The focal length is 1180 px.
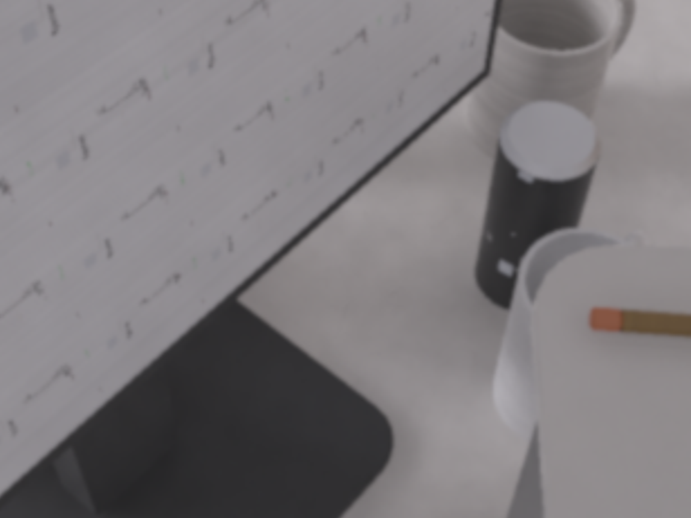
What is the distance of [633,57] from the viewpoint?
81.8cm

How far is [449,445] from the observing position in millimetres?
646

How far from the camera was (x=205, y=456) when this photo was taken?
2.071 feet

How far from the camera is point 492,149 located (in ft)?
2.479

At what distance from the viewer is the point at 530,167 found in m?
0.588

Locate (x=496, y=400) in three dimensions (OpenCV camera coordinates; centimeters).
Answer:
(8.4, 7.8, 65.5)

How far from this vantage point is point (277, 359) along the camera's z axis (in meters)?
0.664

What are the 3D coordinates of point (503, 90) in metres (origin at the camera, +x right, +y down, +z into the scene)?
(0.096, -0.102, 0.710)

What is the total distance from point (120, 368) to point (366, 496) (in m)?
0.172

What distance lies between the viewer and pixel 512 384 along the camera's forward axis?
621 mm

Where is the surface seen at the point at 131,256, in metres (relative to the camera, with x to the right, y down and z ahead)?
(-0.083, -0.001, 0.473)

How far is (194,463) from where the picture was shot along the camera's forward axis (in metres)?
0.629

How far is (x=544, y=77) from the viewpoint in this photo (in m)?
0.687
